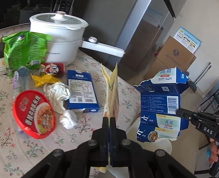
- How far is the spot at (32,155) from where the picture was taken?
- 16.8 cm.
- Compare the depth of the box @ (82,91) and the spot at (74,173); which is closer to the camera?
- The spot at (74,173).
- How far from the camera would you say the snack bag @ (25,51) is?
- 24.6 cm.
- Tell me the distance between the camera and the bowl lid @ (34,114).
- 19.5 cm.
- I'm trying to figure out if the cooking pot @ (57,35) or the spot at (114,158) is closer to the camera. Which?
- The spot at (114,158).
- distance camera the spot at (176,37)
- 87.6 cm.
